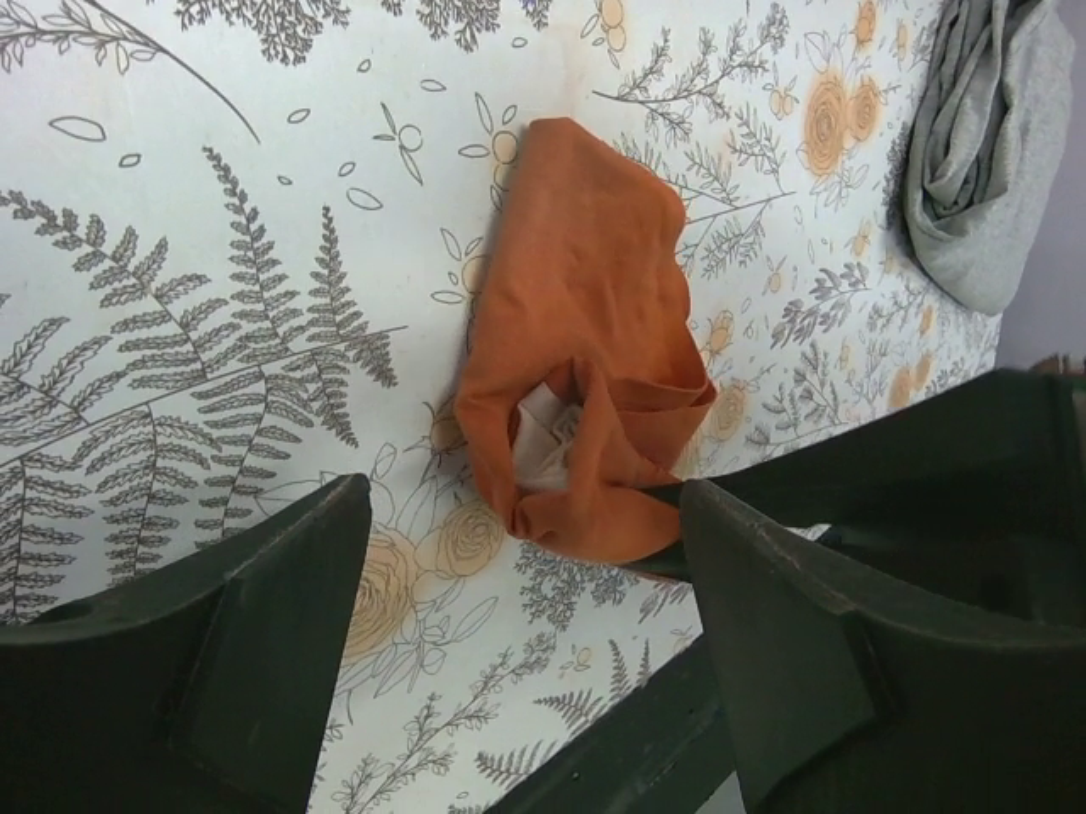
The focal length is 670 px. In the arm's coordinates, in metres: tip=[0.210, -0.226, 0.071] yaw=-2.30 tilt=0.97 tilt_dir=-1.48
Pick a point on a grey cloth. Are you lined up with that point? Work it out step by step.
Grey cloth: pixel (993, 117)
Spot straight below the gripper: (392, 446)
Gap right in the picture ≈ 0.348 m
Gap up in the picture ≈ 0.126 m
Picture right, in the arm's axes = (cos(yaw), sin(yaw)) = (cos(-2.30), sin(-2.30)) = (-0.666, -0.746)
Picture up, in the arm's axes = (-sin(yaw), cos(yaw)) = (0.746, -0.666)
Move = gap right · picture right + gap up · picture up = 0.348 · (-0.666, -0.746) + 0.126 · (0.746, -0.666) = (-0.138, -0.344) m
New position = tip + move = (0.210, -0.226) + (-0.138, -0.344) = (0.072, -0.570) m
Length of the move = √((-0.138)² + (-0.344)²) = 0.371 m
Lined up (within 0.02 m)? 0.371 ≥ 0.02, so no
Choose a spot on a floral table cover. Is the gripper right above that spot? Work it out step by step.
Floral table cover: pixel (255, 190)
Spot straight below the gripper: (392, 446)
Gap right in the picture ≈ -0.034 m
Gap up in the picture ≈ 0.066 m
Picture right, in the arm's axes = (cos(yaw), sin(yaw)) = (cos(-2.30), sin(-2.30)) = (-0.666, -0.746)
Picture up, in the arm's axes = (-sin(yaw), cos(yaw)) = (0.746, -0.666)
Move = gap right · picture right + gap up · picture up = -0.034 · (-0.666, -0.746) + 0.066 · (0.746, -0.666) = (0.072, -0.019) m
New position = tip + move = (0.210, -0.226) + (0.072, -0.019) = (0.282, -0.245) m
Length of the move = √(0.072² + (-0.019)²) = 0.074 m
Lined up (within 0.02 m)? 0.074 ≥ 0.02, so no
